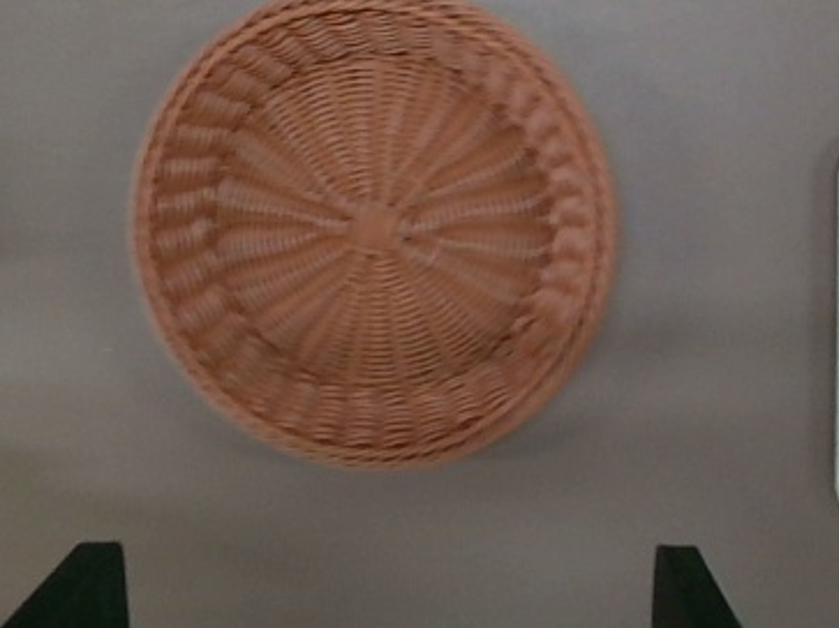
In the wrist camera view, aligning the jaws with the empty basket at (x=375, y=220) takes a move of 4.2 cm to the left and 1.5 cm up.
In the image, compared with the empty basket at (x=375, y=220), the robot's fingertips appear lower.
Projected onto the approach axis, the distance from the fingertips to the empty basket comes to 42.1 cm.
